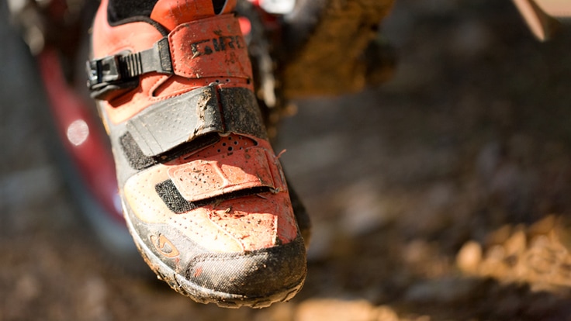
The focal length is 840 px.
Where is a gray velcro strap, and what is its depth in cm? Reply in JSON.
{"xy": [177, 121], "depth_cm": 55.0}
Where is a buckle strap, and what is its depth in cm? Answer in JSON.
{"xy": [127, 68], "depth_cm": 56.8}
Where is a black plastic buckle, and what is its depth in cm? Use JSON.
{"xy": [104, 70], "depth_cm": 57.6}
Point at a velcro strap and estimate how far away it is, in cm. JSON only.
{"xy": [223, 174], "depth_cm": 54.2}
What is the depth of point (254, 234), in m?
0.526
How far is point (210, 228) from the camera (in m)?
0.533
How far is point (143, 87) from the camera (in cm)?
56.7
